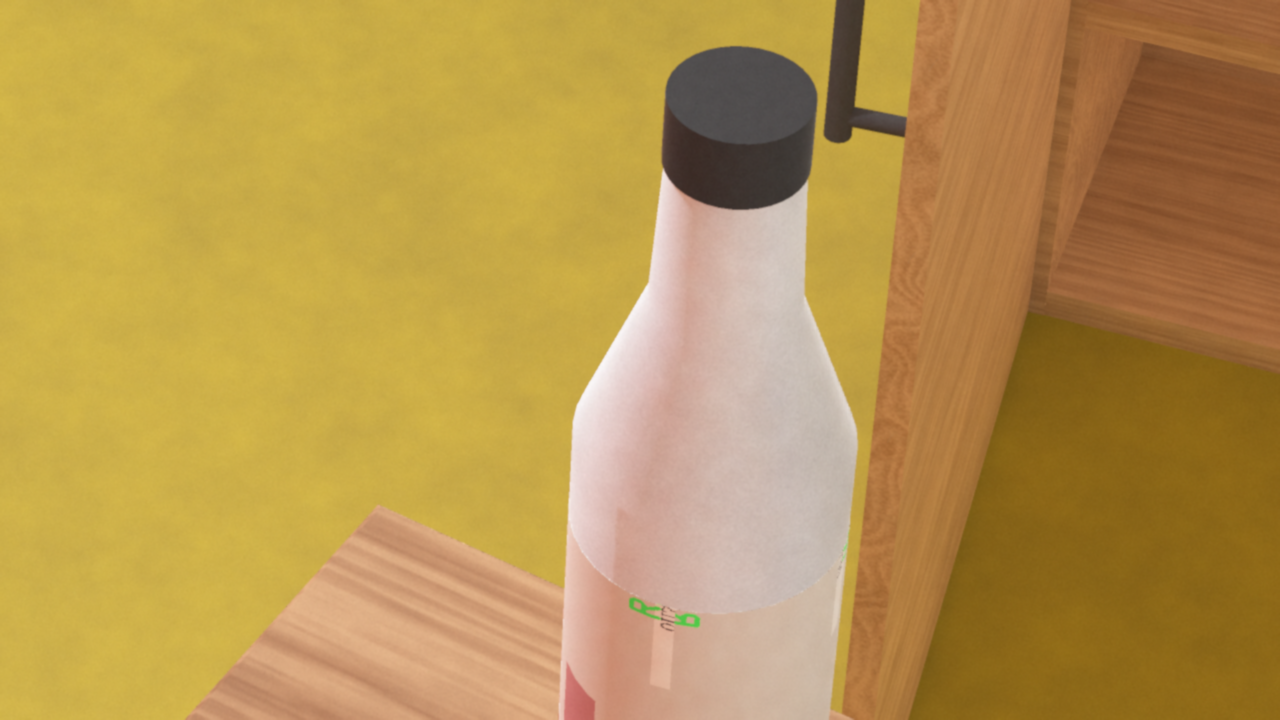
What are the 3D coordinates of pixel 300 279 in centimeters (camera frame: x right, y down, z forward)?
(-17.0, -4.0, 229.9)

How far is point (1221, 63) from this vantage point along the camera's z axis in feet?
7.94

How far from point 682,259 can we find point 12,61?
1539 millimetres

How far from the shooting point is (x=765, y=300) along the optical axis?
922 millimetres

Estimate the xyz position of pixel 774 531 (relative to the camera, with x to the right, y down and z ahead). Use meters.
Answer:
(0.028, 0.035, 0.947)

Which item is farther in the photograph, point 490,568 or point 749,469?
point 490,568

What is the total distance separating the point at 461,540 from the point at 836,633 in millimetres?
1182

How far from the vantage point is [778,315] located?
0.93 meters

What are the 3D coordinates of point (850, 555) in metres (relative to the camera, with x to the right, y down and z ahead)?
(0.100, 0.092, 2.175)

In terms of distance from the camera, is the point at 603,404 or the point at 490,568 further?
the point at 490,568

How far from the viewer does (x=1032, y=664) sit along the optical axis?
212.9 centimetres

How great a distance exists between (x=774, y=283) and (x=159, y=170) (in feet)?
4.80

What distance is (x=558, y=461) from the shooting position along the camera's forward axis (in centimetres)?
221.3

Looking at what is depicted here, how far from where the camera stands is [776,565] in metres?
0.95

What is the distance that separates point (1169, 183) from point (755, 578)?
1.43 metres

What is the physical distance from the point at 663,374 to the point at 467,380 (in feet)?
4.33

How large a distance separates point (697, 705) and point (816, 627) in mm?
30

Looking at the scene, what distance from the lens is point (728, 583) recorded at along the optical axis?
0.95 metres

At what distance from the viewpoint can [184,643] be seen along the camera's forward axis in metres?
2.12

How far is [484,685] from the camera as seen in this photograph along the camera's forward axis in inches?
43.25
